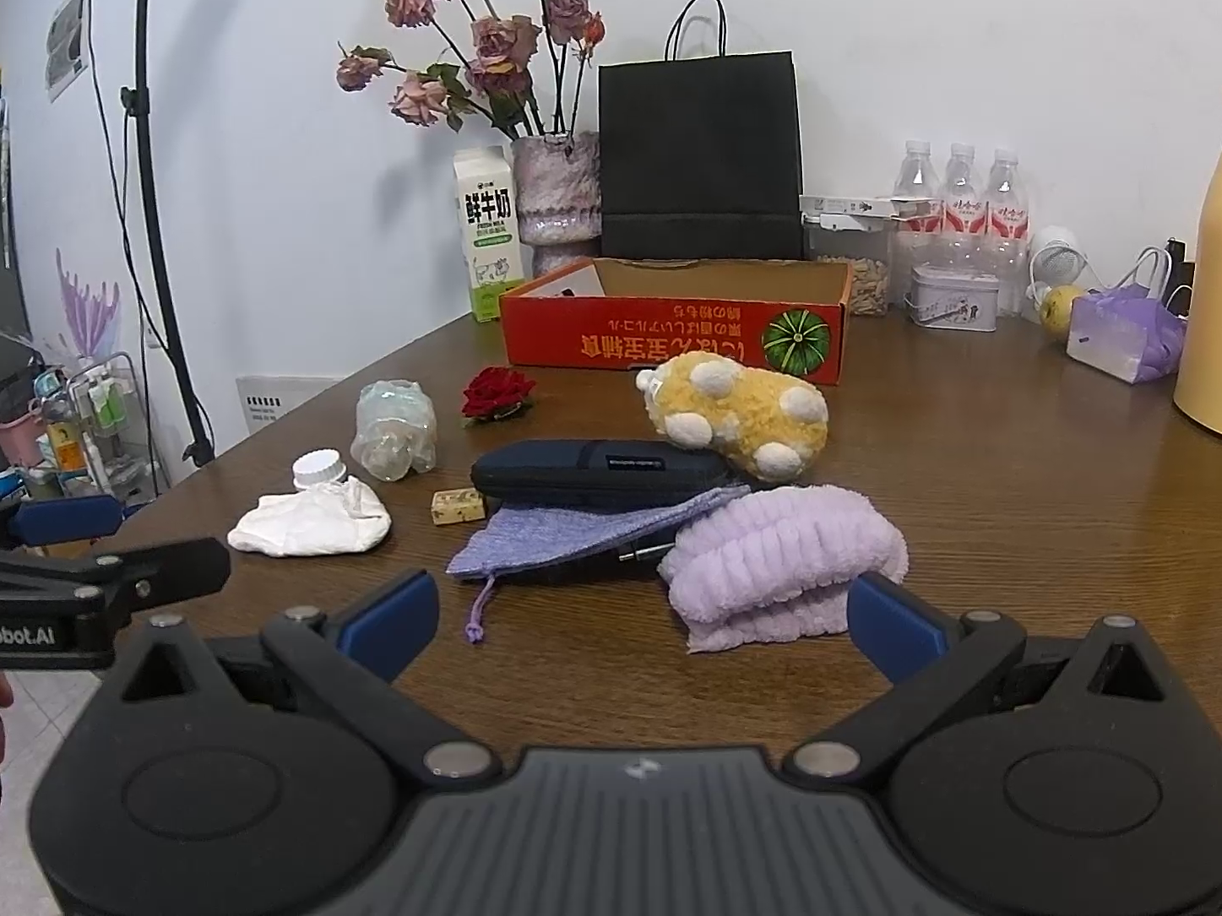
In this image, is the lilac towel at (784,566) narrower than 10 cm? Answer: yep
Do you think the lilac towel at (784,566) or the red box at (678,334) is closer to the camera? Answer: the lilac towel
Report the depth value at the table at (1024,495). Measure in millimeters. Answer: about 341 mm
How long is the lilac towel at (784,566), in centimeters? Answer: about 10.1 cm
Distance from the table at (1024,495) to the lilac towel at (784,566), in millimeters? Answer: about 213 mm
